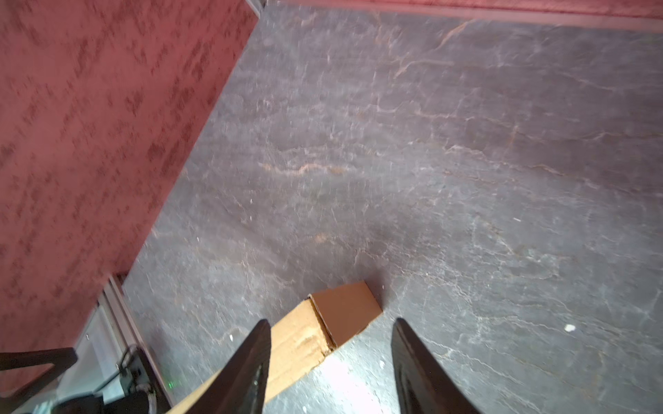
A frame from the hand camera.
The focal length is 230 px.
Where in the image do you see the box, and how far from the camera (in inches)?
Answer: (344, 308), 8.3 in
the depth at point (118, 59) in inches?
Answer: 17.0 in
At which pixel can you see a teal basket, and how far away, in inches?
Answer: no teal basket in view
